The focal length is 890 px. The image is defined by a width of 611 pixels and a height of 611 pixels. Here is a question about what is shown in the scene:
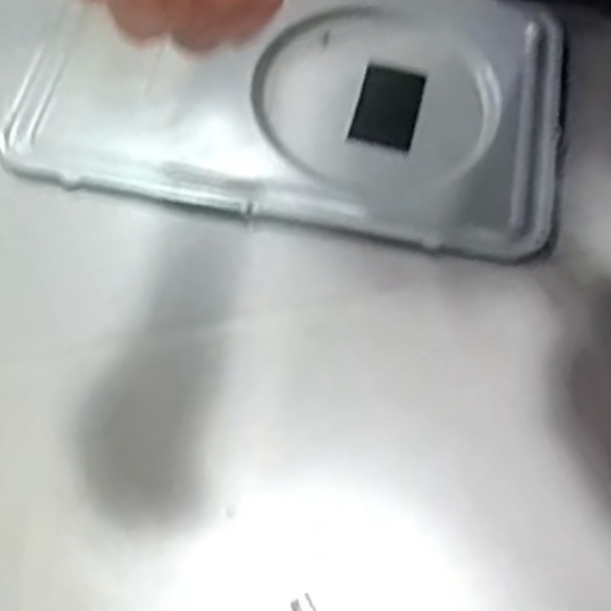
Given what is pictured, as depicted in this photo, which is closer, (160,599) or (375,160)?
(160,599)

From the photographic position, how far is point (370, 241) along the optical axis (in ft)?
2.383

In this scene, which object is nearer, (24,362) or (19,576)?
(19,576)

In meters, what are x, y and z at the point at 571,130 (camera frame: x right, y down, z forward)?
(0.229, -0.151, 0.785)

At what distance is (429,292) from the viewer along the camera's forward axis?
27.75 inches

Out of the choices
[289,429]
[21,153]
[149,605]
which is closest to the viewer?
[149,605]

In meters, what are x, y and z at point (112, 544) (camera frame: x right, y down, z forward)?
(-0.131, 0.163, 0.597)

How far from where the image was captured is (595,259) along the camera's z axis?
0.728 metres

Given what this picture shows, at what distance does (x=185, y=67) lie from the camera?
0.771m

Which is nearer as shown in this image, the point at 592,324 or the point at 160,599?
the point at 160,599

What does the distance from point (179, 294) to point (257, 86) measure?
0.680 feet

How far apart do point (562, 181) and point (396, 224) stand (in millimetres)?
149

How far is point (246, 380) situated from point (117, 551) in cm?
15.2

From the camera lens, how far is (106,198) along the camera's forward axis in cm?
72.8

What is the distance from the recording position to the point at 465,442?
0.651 meters

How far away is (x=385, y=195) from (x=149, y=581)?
0.362 meters

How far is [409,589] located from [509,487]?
0.106 meters

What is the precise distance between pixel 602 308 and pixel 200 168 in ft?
1.125

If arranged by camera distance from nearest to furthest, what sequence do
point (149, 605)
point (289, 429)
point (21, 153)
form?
point (149, 605) → point (289, 429) → point (21, 153)

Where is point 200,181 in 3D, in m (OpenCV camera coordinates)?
(-0.087, -0.102, 0.741)

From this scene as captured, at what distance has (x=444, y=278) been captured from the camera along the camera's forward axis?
71.4 cm

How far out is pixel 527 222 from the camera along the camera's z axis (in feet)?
2.416

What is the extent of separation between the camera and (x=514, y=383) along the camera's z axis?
672 mm
